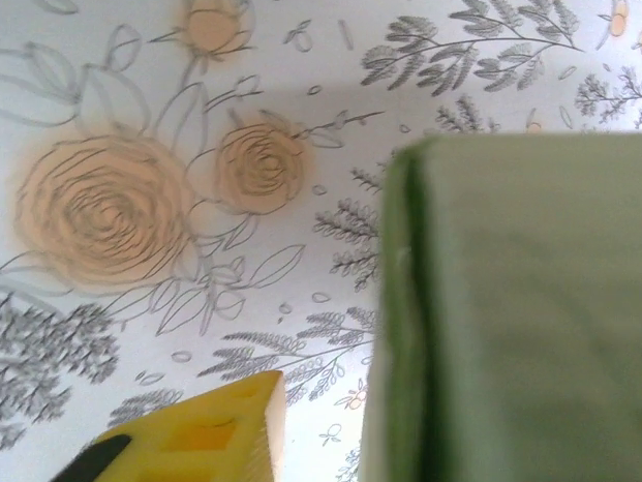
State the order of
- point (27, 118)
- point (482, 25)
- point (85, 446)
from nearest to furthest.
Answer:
point (27, 118)
point (85, 446)
point (482, 25)

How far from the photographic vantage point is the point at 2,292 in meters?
0.10

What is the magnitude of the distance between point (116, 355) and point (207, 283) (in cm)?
3.1

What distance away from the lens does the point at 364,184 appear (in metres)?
0.14

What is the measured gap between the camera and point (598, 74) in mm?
178

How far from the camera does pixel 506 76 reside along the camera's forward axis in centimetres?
15.3

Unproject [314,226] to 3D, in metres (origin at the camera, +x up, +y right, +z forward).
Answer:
(0.005, -0.002, 0.131)

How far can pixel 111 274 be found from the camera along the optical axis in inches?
4.20

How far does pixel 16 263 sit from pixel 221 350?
59mm

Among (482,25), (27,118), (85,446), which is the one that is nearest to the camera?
(27,118)

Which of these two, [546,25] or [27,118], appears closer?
[27,118]

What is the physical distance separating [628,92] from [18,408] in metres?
0.27

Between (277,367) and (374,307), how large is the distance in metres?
0.04

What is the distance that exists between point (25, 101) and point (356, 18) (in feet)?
0.29

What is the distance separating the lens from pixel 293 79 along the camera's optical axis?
116mm

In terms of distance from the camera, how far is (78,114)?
95 millimetres

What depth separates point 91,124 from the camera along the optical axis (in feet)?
0.32

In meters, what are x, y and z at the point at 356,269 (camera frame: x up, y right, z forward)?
(-0.010, 0.013, 0.143)

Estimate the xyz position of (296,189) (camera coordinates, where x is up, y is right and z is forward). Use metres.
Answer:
(0.016, -0.008, 0.125)

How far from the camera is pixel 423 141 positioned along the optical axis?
142 mm

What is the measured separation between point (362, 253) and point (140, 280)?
0.236ft

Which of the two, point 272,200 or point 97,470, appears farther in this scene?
point 272,200

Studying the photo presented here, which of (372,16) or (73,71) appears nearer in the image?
(73,71)
